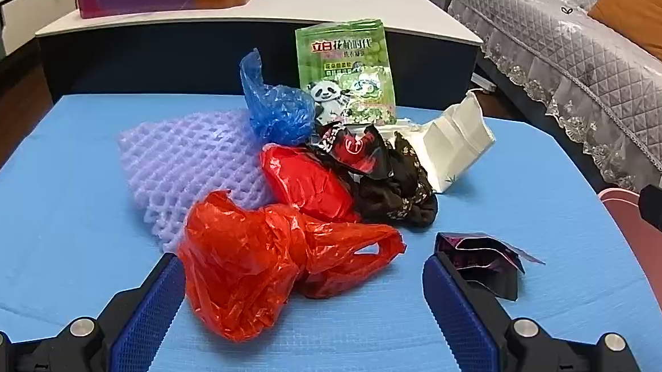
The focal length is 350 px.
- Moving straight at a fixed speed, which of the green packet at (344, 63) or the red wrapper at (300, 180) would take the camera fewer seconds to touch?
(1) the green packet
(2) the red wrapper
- 2
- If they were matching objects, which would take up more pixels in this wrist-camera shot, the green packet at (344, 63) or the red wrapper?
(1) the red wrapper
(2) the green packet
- 1
